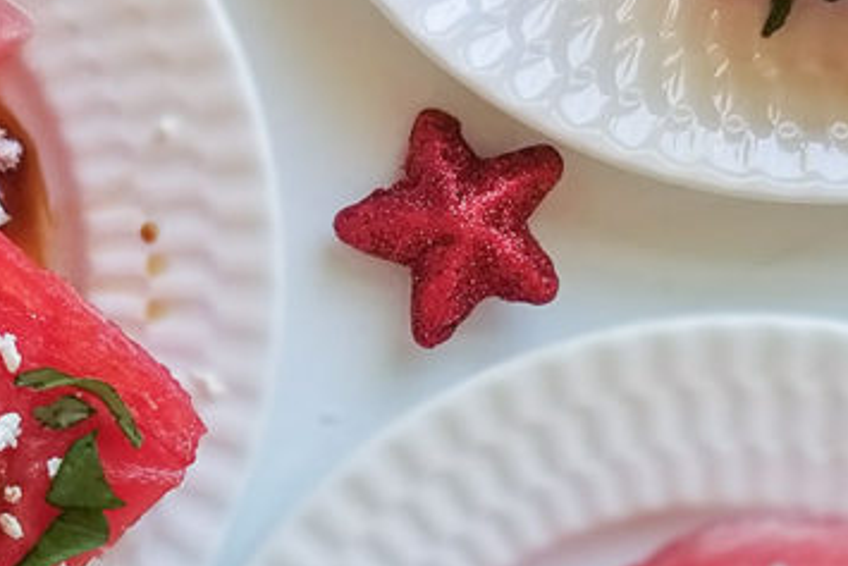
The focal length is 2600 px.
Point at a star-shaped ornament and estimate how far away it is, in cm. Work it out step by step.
Pixel: (457, 223)
Endpoints: (452, 333), (457, 125)
Size in the image = sqrt((457 - 452)^2 + (333 - 125)^2) = 208 px
True size: about 3.6 cm
Depth = focal length * true size / size in the image = 2600 * 3.6 / 208 = 45.0 cm
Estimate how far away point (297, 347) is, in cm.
46.1
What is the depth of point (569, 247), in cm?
46.4
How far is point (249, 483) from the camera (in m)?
0.454
